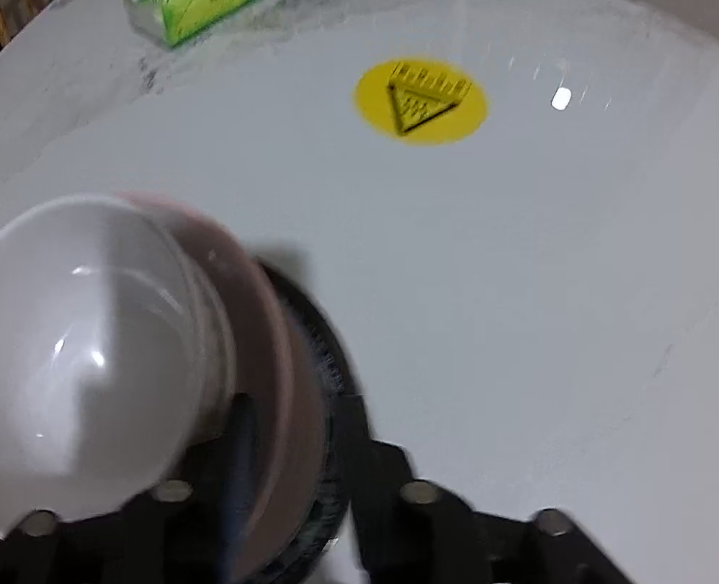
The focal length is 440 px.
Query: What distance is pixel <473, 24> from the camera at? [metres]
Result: 0.35
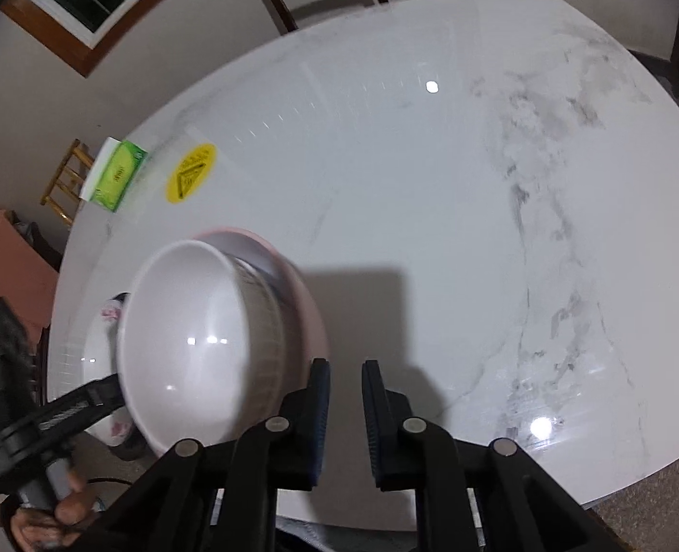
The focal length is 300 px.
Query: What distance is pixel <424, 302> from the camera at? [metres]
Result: 0.19
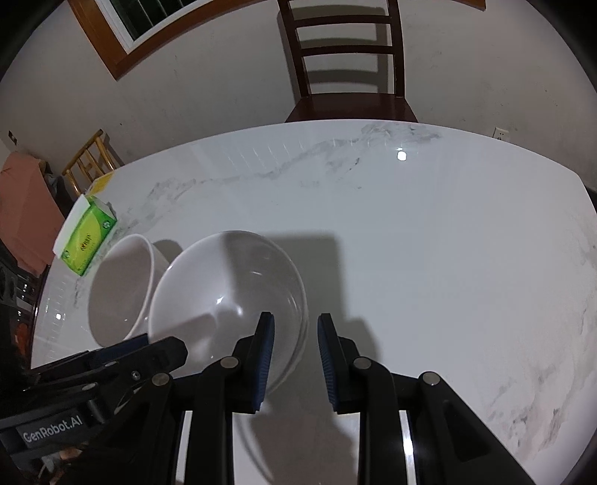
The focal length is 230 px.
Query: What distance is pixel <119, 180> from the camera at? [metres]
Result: 0.42
